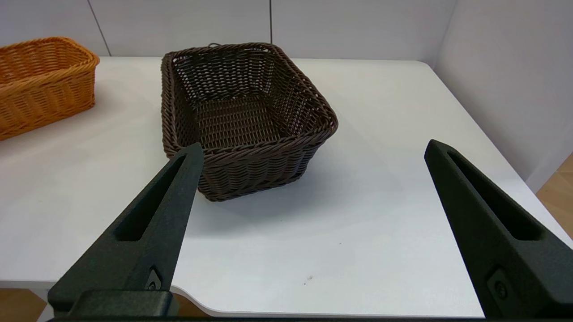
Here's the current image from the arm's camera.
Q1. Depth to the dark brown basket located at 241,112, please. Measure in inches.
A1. roughly 20.3 inches

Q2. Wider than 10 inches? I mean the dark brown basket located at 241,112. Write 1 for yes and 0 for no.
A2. 0

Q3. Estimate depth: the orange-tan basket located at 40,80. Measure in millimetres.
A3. roughly 444 millimetres

